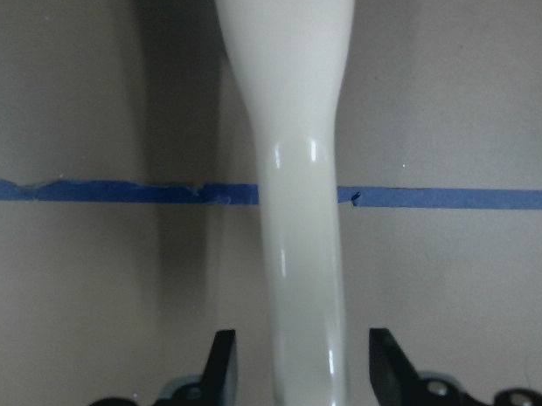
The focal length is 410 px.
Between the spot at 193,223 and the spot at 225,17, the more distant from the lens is the spot at 193,223.
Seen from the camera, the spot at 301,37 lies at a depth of 11 cm.
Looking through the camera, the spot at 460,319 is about 21 cm away.
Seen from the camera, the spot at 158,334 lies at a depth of 20 cm.
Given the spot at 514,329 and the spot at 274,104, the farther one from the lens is the spot at 514,329.
